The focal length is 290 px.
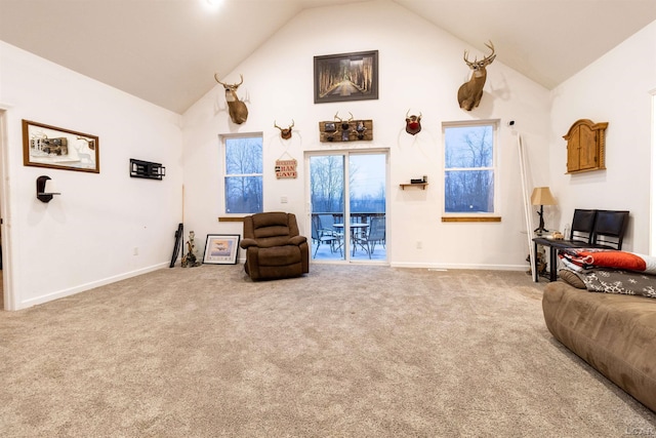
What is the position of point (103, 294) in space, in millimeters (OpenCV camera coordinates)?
(-2574, 868, 3340)

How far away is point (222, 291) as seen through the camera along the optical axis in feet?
11.2

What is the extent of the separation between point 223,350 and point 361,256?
3304 mm

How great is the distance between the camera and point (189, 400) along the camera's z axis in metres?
1.52

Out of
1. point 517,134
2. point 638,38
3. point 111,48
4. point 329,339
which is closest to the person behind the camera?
point 329,339

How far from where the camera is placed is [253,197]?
16.9ft

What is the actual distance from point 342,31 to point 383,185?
2.56 metres

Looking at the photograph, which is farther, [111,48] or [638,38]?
[111,48]

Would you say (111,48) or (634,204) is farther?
(111,48)

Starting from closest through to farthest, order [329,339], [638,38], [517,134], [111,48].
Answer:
[329,339], [638,38], [111,48], [517,134]

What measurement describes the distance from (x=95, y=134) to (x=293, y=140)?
2.65 meters

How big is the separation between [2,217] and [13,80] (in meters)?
1.35

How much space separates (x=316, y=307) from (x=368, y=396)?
4.55ft

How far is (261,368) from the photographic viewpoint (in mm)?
1812

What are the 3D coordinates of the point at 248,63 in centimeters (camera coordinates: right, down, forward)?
(-135, -265, 496)

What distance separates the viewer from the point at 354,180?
4.89m

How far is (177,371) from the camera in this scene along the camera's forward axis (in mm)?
1779

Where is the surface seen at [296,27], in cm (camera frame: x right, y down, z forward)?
(-52, -317, 483)

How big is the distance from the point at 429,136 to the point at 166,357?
169 inches

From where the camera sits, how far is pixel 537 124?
4.25 m

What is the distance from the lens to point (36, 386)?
64.5 inches

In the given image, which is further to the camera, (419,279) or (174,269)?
(174,269)

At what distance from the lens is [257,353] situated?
1999 millimetres
